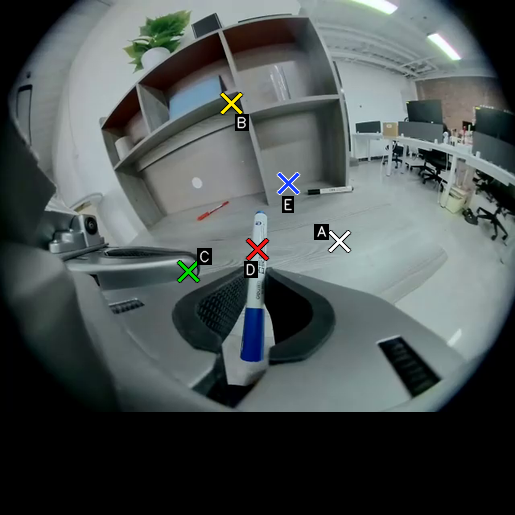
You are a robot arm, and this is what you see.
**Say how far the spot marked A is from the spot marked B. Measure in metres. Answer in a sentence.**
The spot marked B lies at a distance from the spot marked A of about 0.443 meters.

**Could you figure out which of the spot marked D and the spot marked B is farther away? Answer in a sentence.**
Measured from the camera, the farther of the spot marked D and the spot marked B is the spot marked B.

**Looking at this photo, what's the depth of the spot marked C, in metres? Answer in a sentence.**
The camera is separated from the spot marked C by 0.080 meters.

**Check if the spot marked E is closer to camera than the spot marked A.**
no

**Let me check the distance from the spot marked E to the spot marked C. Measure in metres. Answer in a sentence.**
The spot marked E and the spot marked C are 0.449 meters apart.

